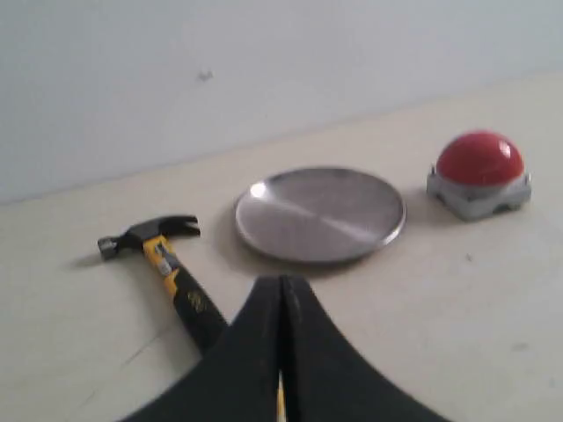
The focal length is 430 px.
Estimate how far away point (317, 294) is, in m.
0.41
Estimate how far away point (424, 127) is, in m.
0.74
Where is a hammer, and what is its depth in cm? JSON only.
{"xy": [168, 268], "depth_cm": 43.1}
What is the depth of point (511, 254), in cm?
43.2
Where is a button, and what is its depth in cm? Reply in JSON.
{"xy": [481, 170], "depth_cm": 47.3}
